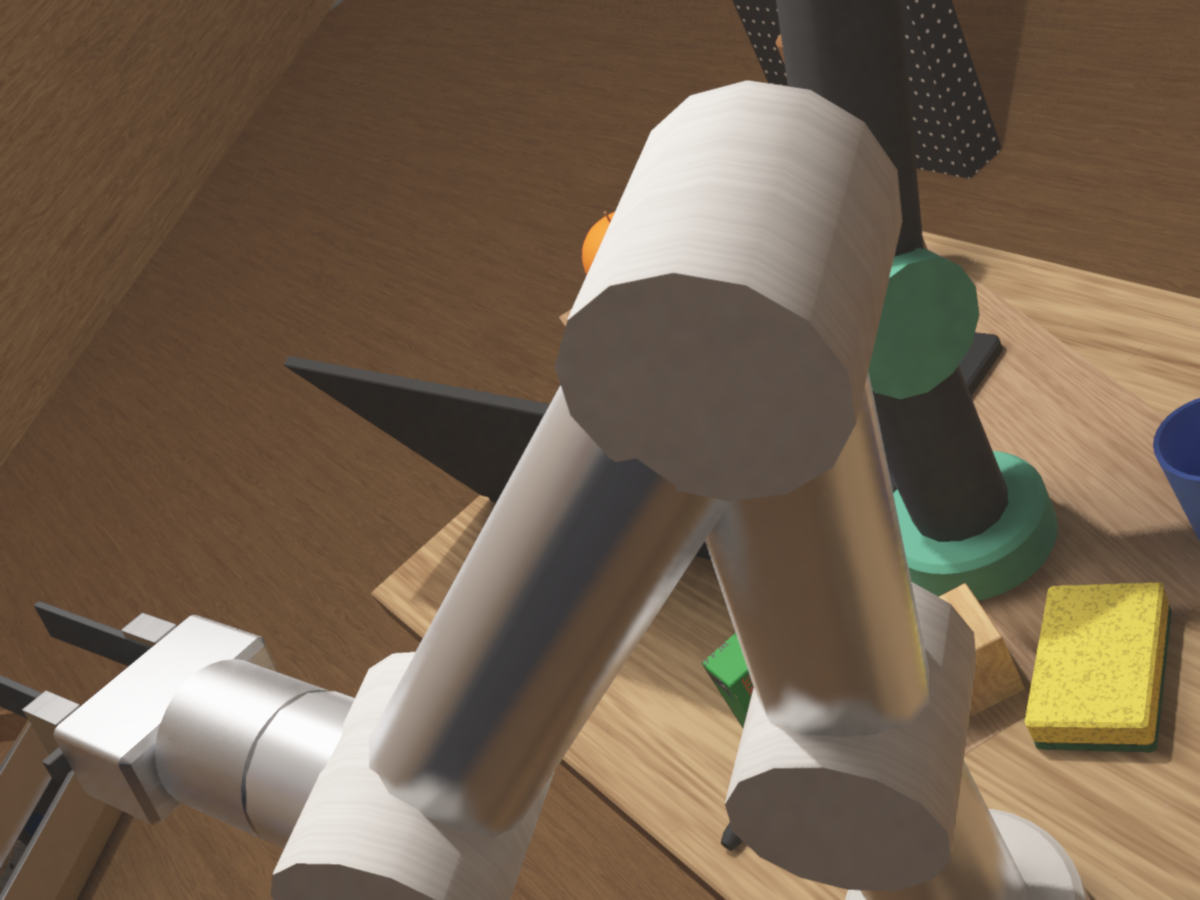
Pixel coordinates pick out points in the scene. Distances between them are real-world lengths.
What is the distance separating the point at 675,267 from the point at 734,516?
0.117 meters

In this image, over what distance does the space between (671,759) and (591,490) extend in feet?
1.530

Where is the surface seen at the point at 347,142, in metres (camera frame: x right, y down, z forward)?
(-0.758, -0.923, 4.391)

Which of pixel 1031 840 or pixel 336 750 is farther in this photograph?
pixel 1031 840

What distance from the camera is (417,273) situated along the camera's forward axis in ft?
11.611

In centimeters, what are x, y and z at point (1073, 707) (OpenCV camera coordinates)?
(25.0, 13.6, 77.2)

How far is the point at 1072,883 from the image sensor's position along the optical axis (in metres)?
0.690

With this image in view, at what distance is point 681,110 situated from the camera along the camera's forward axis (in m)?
0.477

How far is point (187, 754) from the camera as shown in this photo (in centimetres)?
64.0

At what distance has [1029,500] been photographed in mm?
878

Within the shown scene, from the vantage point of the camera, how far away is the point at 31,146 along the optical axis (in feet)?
13.404

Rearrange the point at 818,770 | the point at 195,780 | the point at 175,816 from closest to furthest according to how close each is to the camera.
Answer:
the point at 818,770 < the point at 195,780 < the point at 175,816

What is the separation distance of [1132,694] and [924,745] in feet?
0.787

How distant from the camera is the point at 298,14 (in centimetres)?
530.0

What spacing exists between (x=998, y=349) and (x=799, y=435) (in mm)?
641

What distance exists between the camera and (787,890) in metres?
0.799

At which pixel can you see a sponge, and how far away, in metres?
[1100, 668], 0.782 metres

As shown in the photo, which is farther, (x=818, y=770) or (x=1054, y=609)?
(x=1054, y=609)
